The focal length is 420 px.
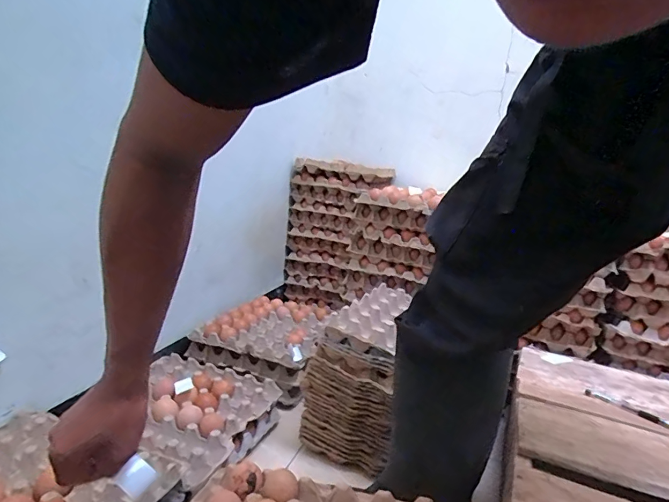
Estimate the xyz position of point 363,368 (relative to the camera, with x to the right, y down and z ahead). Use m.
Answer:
(0.053, 0.213, 0.748)

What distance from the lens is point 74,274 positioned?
0.754 m

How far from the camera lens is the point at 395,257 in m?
1.059

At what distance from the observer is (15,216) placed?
22.70 inches

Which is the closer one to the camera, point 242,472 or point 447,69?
point 242,472

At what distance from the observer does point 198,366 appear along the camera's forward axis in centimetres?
93.6

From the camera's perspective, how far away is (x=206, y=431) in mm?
735

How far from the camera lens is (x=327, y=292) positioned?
4.825ft

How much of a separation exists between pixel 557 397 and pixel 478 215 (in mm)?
465

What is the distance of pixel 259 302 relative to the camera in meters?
1.210

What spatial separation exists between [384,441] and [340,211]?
0.843 meters

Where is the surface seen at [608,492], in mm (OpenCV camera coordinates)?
(345, 305, 504)

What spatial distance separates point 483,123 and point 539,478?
4.053ft

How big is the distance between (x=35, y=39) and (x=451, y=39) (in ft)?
4.508

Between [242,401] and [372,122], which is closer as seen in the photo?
[242,401]

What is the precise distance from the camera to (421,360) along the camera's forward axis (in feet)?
1.668

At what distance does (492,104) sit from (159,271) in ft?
4.577

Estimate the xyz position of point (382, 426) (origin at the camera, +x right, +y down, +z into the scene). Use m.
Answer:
(0.087, 0.313, 0.732)

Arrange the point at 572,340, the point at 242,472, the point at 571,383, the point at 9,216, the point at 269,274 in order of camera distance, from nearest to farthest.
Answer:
the point at 242,472 → the point at 9,216 → the point at 571,383 → the point at 572,340 → the point at 269,274

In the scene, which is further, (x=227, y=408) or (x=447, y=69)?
(x=447, y=69)

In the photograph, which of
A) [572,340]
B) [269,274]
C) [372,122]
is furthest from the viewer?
[372,122]

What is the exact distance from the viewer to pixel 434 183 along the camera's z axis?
5.038 ft

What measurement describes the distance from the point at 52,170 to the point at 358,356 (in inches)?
21.59
